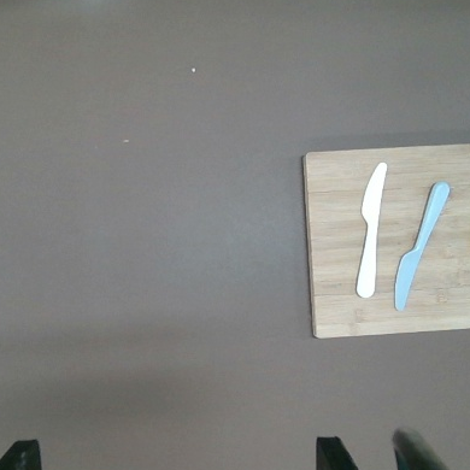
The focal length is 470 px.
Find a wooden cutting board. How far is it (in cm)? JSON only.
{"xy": [459, 291], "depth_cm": 59.8}
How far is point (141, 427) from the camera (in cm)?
60.3
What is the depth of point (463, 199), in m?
0.597
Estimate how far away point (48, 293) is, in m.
0.600
